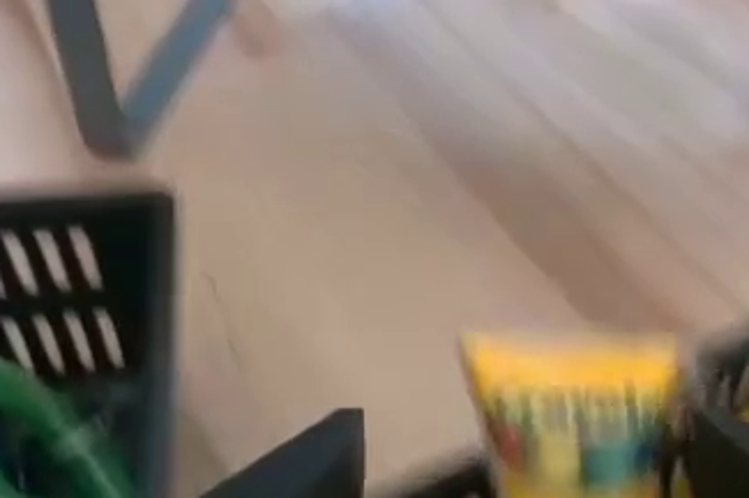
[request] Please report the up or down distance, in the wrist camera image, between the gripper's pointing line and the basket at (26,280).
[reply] 0.1 inches up.
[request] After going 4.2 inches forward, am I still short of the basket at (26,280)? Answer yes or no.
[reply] No.
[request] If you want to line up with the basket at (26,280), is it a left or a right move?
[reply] Left.
